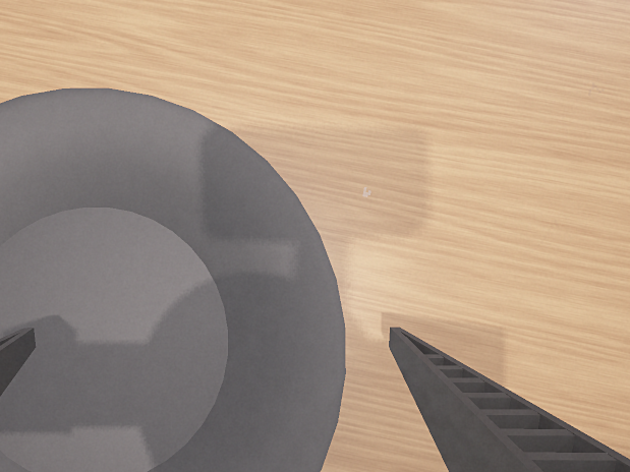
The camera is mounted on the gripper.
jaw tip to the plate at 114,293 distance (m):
0.035
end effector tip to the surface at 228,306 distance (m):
0.016
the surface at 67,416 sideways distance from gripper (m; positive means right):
-0.042
